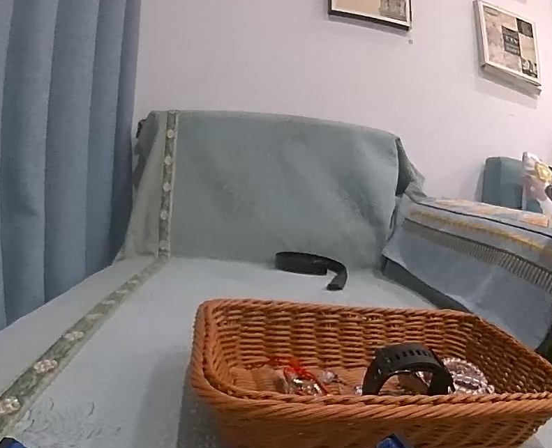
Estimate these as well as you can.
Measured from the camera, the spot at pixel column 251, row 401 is 0.20 metres away.
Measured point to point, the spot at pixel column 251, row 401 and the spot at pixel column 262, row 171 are 1.06 metres apart.
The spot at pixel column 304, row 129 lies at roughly 1.27 metres from the camera.
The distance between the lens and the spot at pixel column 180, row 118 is 1.25 metres.
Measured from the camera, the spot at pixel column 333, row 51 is 1.41 metres away.
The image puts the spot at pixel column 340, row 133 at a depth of 1.29 metres.
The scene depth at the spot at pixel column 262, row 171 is 1.23 metres.
